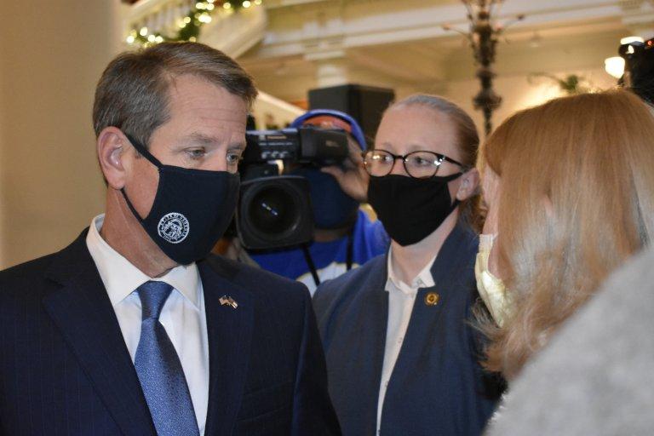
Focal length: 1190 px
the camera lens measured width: 0.08 m
